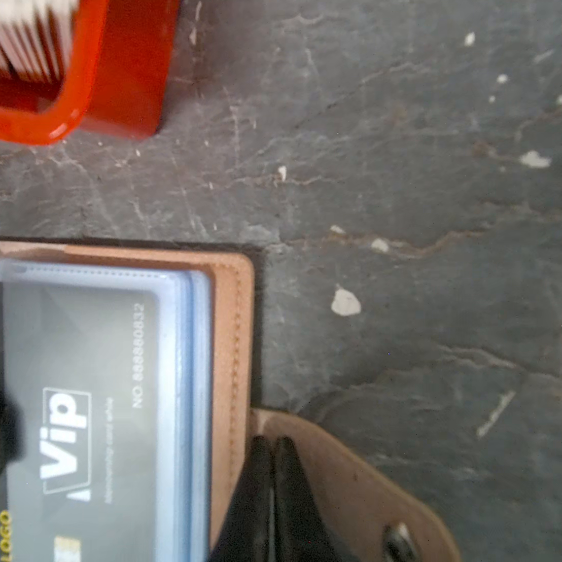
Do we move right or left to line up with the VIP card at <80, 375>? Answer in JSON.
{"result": "left"}

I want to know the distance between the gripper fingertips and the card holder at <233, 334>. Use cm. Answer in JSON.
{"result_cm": 3.3}

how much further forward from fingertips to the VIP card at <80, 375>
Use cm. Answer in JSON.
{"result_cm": 1.1}

